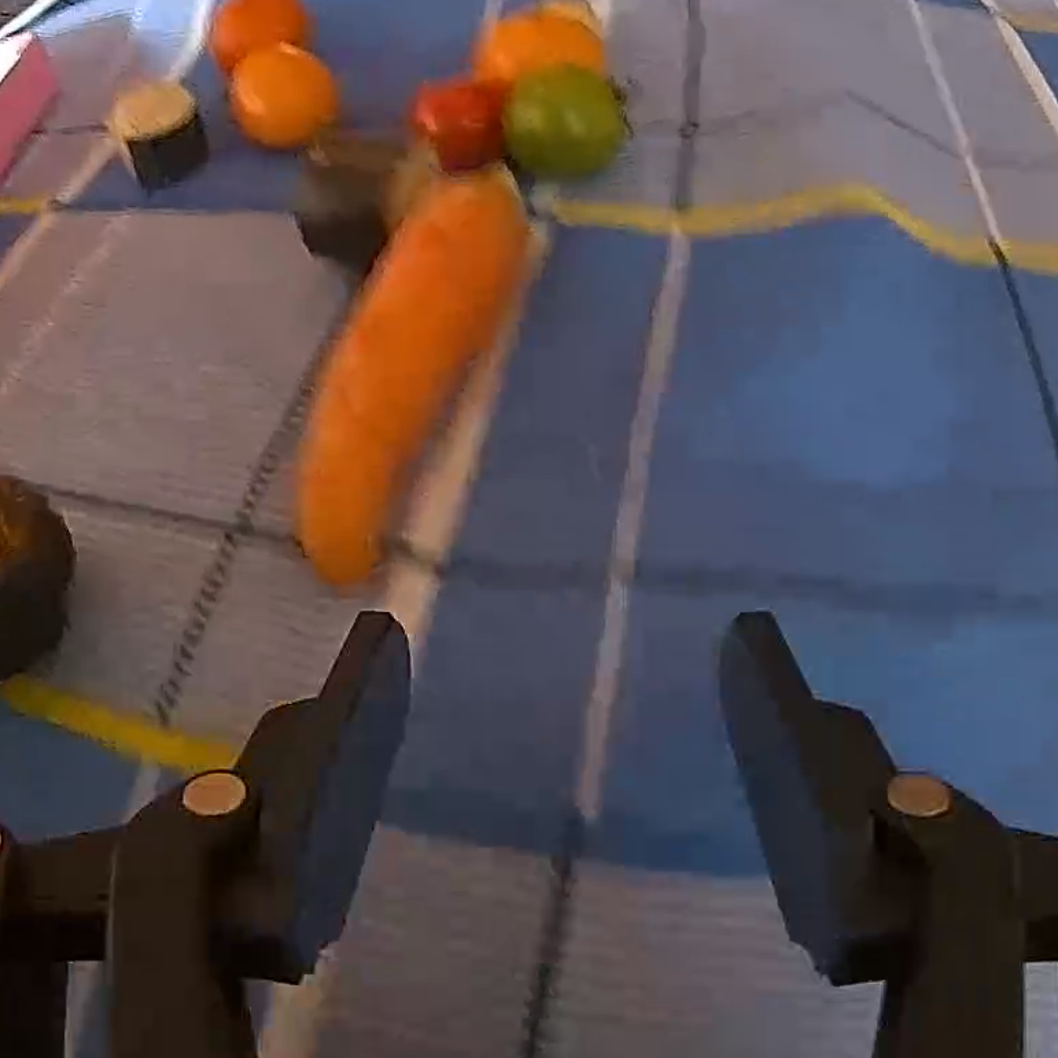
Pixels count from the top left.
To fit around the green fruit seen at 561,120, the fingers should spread 3 centimetres.
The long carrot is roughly 3 centimetres across.
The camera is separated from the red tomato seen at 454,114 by 23 centimetres.
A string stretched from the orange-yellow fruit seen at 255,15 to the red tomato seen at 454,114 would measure 11 centimetres.
